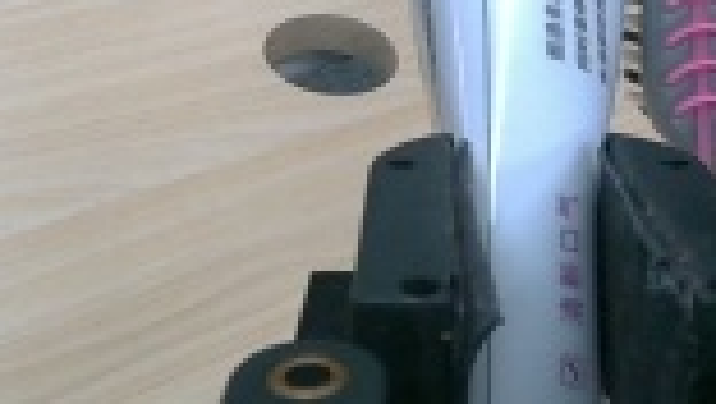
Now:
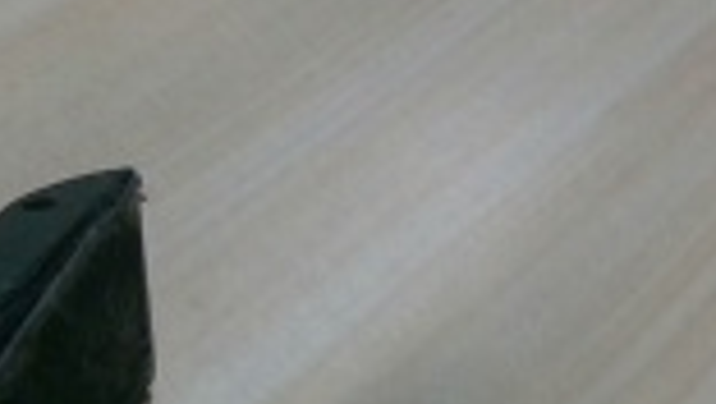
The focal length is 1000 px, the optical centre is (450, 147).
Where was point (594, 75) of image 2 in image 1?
out of view
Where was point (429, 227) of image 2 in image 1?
out of view
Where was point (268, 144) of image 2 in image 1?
out of view
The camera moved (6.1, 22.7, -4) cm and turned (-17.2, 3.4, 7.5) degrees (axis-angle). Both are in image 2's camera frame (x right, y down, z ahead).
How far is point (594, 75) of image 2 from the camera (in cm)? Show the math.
In image 1: out of view, so can't triangulate
Depth ≈ 18.5 cm
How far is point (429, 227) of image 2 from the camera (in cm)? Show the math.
In image 1: out of view, so can't triangulate
Depth ≈ 16.3 cm
